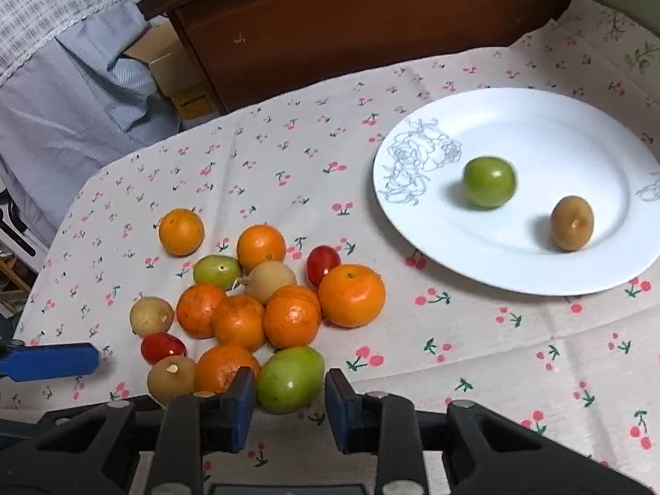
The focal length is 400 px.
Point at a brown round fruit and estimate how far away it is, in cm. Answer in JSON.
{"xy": [572, 218], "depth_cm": 16.1}
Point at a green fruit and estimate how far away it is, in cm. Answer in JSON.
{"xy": [290, 378], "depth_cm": 14.4}
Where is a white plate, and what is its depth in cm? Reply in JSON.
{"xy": [563, 147], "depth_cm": 21.8}
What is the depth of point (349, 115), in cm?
32.6
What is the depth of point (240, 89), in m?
0.451
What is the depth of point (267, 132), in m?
0.353
